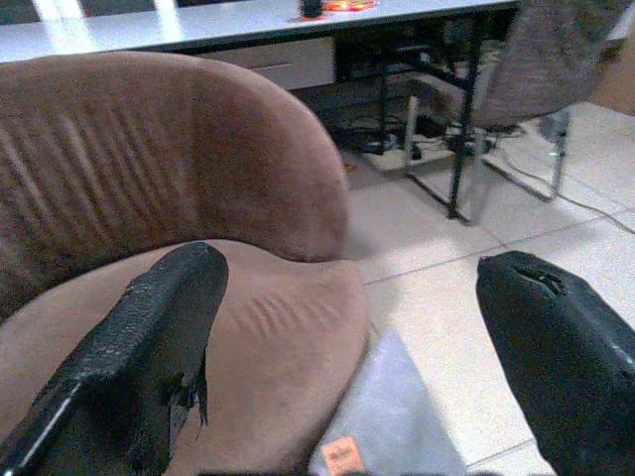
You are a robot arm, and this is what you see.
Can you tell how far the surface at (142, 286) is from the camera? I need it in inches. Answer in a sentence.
The surface at (142, 286) has a depth from the camera of 2.9in.
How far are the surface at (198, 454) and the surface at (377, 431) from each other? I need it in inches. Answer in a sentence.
From the surface at (198, 454) to the surface at (377, 431) it is 8.9in.
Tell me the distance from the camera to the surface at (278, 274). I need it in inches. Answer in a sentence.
Looking through the camera, the surface at (278, 274) is about 29.5in away.
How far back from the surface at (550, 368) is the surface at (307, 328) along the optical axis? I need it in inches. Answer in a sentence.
In this image, the surface at (307, 328) is behind the surface at (550, 368) by roughly 22.1in.
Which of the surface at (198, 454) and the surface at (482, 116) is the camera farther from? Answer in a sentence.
From the camera's viewpoint, the farther of the surface at (198, 454) and the surface at (482, 116) is the surface at (482, 116).
